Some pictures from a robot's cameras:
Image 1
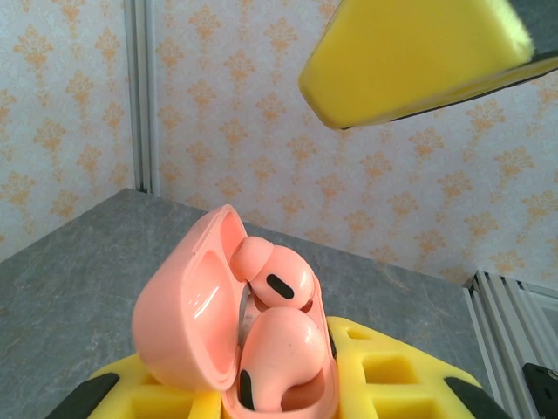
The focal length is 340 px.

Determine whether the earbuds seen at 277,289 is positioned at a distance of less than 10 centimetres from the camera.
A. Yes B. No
A. Yes
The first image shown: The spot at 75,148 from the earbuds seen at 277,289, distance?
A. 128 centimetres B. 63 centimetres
B. 63 centimetres
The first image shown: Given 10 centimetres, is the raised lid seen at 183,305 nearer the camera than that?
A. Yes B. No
A. Yes
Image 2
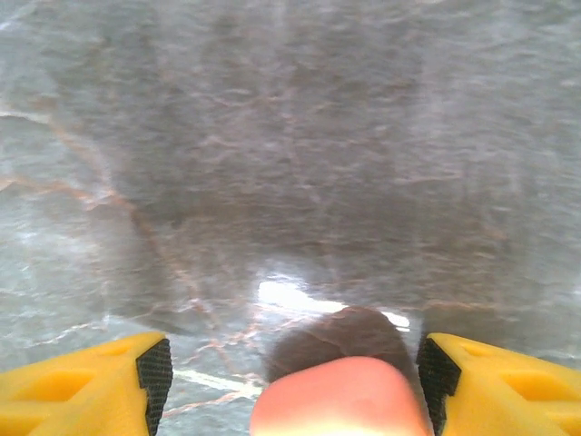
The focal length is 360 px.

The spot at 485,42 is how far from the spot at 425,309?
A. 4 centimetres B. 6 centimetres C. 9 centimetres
B. 6 centimetres
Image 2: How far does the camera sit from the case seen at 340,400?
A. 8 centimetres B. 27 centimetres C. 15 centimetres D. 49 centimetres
A. 8 centimetres
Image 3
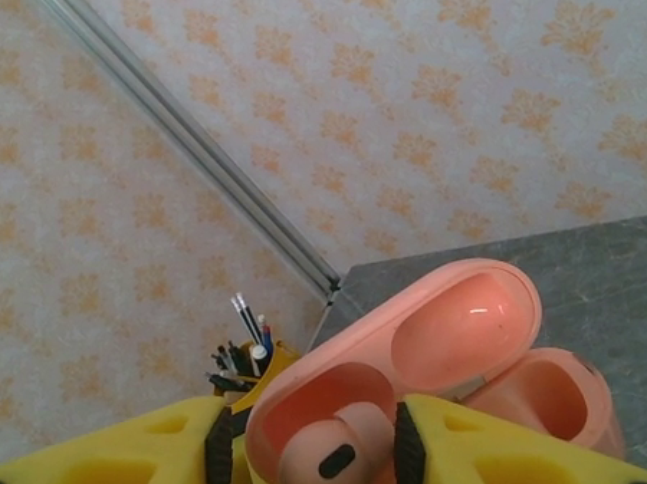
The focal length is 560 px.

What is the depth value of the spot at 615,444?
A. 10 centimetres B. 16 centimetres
A. 10 centimetres
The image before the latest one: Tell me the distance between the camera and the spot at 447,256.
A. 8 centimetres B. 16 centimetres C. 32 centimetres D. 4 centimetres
A. 8 centimetres
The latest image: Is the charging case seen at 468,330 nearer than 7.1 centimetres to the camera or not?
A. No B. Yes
A. No
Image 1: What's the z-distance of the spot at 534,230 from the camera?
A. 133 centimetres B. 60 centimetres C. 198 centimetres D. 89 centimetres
B. 60 centimetres
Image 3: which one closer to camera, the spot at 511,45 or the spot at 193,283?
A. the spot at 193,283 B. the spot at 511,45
B. the spot at 511,45
